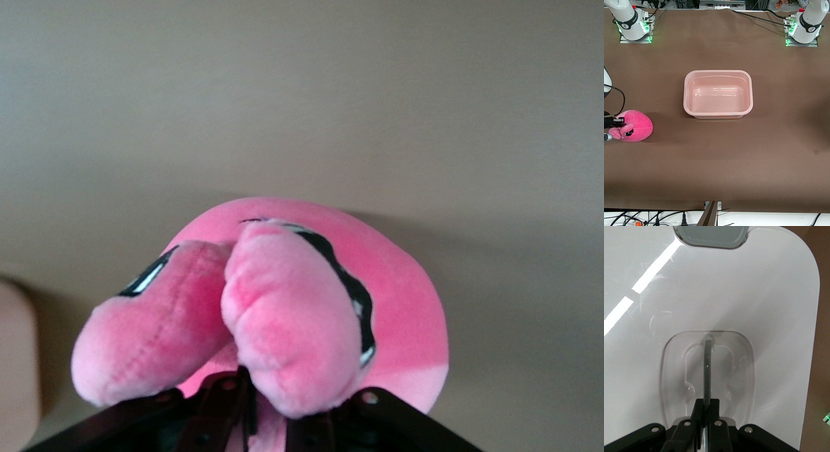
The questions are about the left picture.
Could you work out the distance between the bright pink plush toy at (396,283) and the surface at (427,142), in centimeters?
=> 13.0 centimeters.
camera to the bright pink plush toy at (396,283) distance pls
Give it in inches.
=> 7.6 inches.
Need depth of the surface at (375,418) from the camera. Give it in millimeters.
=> 101 millimeters.
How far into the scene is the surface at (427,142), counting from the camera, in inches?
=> 10.7 inches.
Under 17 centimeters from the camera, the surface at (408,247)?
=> No.
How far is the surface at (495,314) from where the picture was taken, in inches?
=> 11.3 inches.
